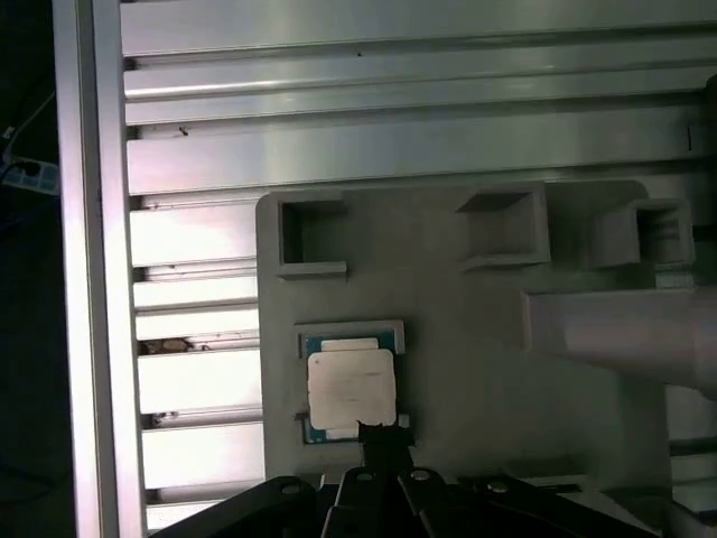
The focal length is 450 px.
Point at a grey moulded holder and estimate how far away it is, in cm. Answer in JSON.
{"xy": [506, 215], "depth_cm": 23.6}
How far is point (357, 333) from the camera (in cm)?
22.5
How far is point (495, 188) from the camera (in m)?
0.205
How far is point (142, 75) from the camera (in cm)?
24.7
